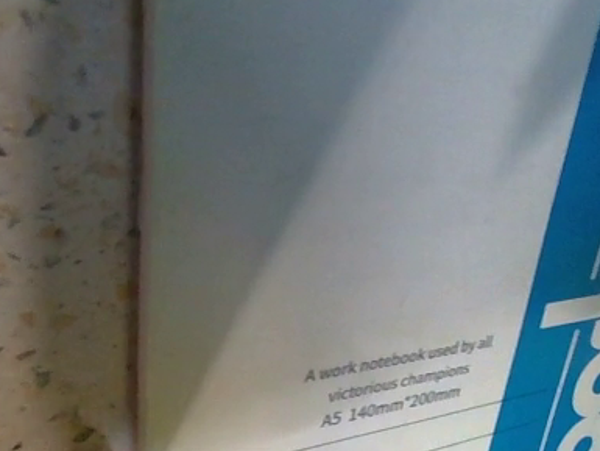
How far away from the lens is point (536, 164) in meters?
0.11

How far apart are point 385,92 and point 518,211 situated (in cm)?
3.8

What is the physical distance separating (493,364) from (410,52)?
0.213ft

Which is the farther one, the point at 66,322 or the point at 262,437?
the point at 262,437

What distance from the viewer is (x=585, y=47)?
0.11 m

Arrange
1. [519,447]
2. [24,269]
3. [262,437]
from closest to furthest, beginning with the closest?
[24,269], [262,437], [519,447]

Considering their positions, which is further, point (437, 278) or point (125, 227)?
point (437, 278)

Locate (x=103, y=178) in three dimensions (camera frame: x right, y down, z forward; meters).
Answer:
(-0.024, -0.006, 0.074)

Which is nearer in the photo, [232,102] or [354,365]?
[232,102]

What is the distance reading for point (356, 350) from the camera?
103 millimetres

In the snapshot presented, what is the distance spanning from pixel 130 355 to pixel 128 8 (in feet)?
0.15

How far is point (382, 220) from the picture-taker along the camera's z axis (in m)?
0.10

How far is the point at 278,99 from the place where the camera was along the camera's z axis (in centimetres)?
8.3

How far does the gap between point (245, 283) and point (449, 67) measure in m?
0.04

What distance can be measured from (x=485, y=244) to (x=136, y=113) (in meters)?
0.07

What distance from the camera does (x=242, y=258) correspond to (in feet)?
0.29

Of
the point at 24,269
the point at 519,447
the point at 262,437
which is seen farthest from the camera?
the point at 519,447

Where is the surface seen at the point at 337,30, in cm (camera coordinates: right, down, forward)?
(0.5, -2.6, 8.4)

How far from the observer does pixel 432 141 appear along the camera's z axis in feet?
0.32

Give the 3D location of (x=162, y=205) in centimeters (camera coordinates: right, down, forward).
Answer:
(-1.8, -0.3, 7.9)

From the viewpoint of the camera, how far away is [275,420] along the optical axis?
99 mm

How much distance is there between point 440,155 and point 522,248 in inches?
1.16

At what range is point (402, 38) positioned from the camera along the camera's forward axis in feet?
0.29
